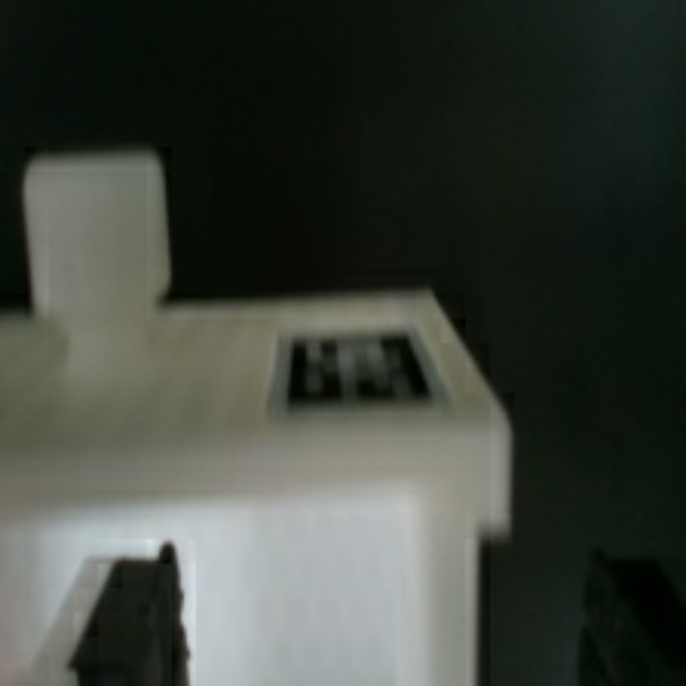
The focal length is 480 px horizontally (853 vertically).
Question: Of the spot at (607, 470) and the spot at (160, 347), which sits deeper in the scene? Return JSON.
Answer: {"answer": "spot at (607, 470)"}

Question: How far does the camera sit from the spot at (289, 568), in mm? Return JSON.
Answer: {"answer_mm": 105}

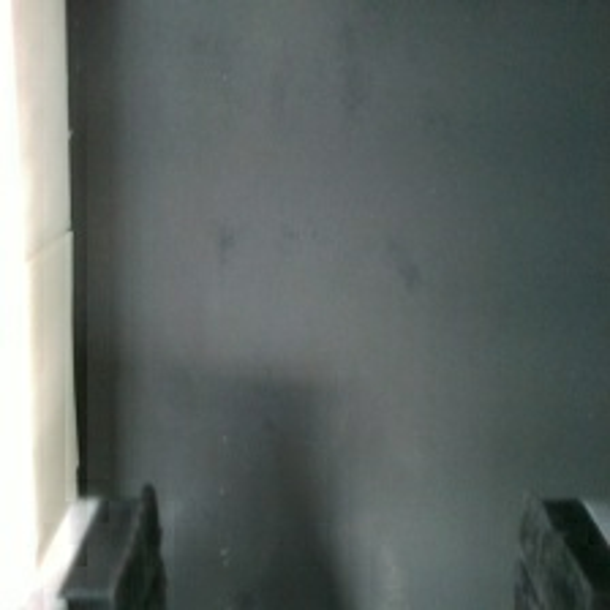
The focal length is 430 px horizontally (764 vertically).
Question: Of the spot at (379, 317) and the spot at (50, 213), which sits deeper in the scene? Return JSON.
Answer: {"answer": "spot at (379, 317)"}

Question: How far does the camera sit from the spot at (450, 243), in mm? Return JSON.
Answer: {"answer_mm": 156}

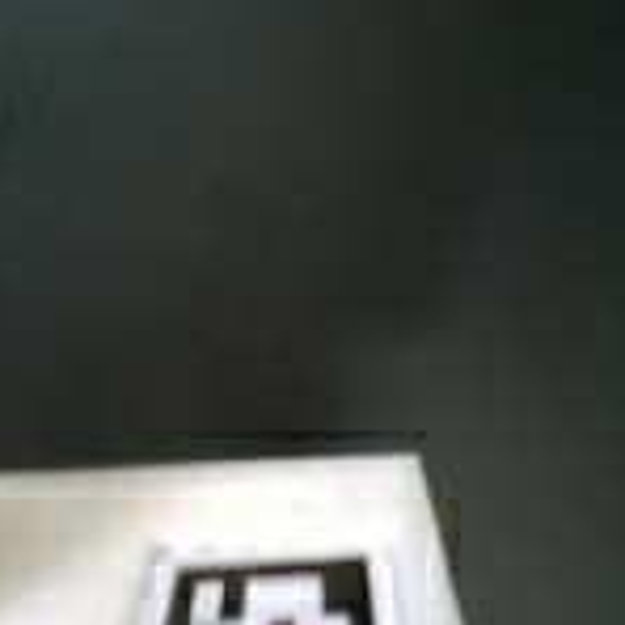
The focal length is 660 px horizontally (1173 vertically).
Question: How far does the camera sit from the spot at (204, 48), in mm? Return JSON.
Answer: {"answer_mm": 109}

